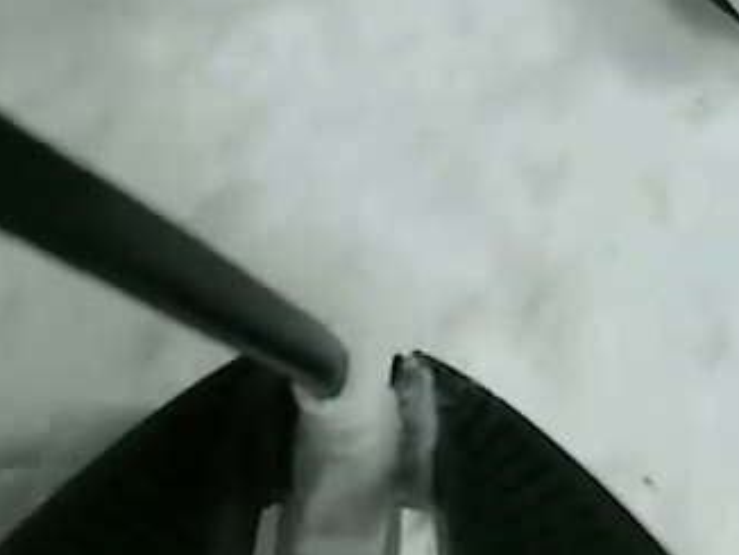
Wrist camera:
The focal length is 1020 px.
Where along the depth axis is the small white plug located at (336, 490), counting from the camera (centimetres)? 12.3
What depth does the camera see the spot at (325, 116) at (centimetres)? 17.8
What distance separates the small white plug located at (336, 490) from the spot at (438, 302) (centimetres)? 5.1
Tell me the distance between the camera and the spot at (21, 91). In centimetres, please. 17.5
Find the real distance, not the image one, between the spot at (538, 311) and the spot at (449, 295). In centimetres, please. 1.5
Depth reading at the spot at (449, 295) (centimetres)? 16.8
